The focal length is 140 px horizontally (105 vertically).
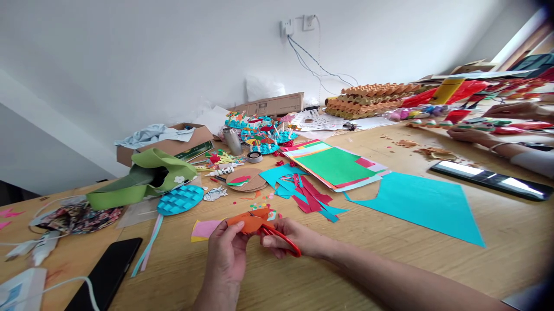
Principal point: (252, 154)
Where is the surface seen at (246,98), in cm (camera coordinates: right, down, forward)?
(-4.7, -56.7, 102.4)

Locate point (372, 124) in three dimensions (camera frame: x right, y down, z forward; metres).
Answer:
(0.675, -0.231, 0.764)

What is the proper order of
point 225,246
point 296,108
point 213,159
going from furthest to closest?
1. point 296,108
2. point 213,159
3. point 225,246

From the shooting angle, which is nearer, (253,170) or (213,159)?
(253,170)

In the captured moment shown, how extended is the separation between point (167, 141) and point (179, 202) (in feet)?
1.111

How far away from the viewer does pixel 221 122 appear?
3.311 feet

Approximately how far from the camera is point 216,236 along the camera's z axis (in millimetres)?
250

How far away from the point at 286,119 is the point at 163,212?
693 mm

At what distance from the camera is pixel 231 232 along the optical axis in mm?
229

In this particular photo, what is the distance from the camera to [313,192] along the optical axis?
403 millimetres

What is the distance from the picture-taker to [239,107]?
1.006 metres

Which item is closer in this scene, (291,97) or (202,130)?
(202,130)

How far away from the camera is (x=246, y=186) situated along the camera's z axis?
0.451 metres

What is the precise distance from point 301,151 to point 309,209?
33.4 centimetres

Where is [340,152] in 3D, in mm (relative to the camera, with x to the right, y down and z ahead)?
(358, -15, 551)

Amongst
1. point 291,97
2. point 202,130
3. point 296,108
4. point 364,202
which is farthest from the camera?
point 291,97

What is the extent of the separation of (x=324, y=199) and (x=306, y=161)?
197mm

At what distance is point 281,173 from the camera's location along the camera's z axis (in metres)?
0.502

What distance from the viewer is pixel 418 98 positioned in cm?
81.2

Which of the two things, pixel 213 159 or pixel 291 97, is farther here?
pixel 291 97

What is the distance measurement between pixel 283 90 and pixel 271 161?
69.4 centimetres

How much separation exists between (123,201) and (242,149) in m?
0.500

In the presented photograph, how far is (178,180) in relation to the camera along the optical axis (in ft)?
1.493
